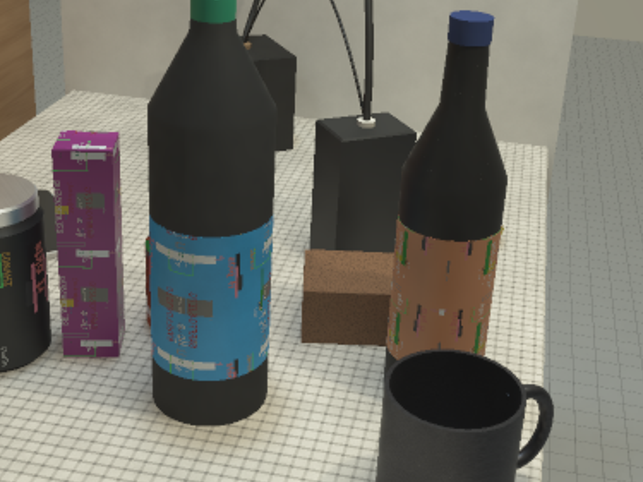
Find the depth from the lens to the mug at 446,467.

62.0 centimetres

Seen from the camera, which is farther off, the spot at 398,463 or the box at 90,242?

The box at 90,242

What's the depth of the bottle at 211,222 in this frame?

68.2 centimetres

